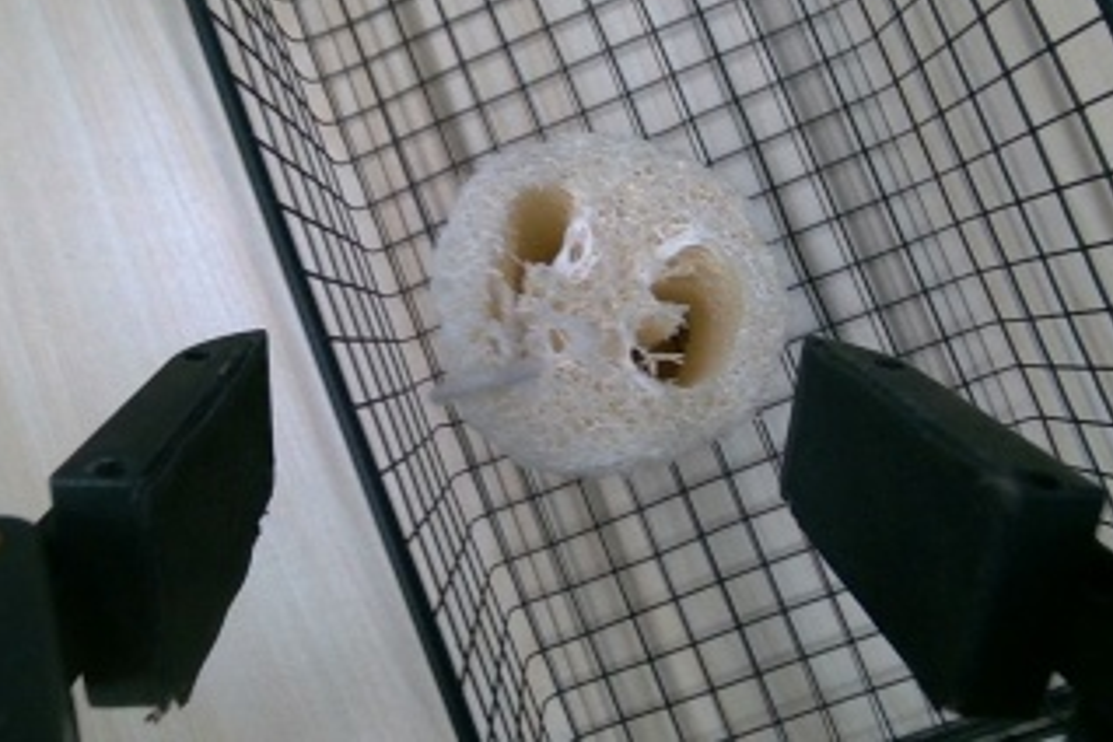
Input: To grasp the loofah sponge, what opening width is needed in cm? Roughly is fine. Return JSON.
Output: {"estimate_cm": 6}
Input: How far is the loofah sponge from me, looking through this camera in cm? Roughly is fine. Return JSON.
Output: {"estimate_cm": 13}
